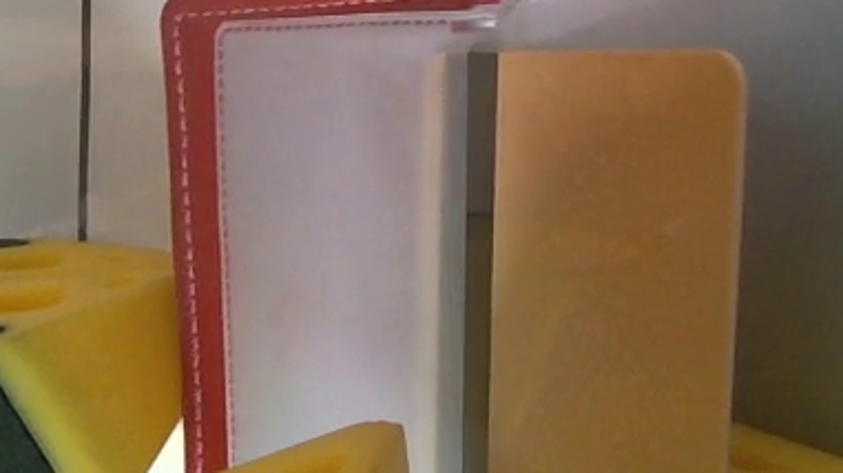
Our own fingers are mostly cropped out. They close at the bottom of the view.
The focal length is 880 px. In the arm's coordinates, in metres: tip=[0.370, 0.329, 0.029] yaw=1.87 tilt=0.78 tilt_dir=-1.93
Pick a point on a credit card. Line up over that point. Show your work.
Credit card: at (609, 332)
Spot straight below the gripper: (534, 464)
Error right in the picture ~ 0.017 m
Error up in the picture ~ 0.019 m
Picture right, in the arm's axes = (cos(yaw), sin(yaw)) = (cos(1.87), sin(1.87)) = (-0.295, 0.956)
Picture up, in the arm's axes = (-sin(yaw), cos(yaw)) = (-0.956, -0.295)
Move = error right * picture right + error up * picture up = 0.017 * (-0.295, 0.956) + 0.019 * (-0.956, -0.295) = (-0.023, 0.011) m
New position = tip + move = (0.370, 0.329) + (-0.023, 0.011) = (0.347, 0.340) m
Distance to move = sqrt((-0.023)**2 + 0.011**2) = 0.025 m
Lined up before moving (within 0.02 m)? 0.025 >= 0.02, so no
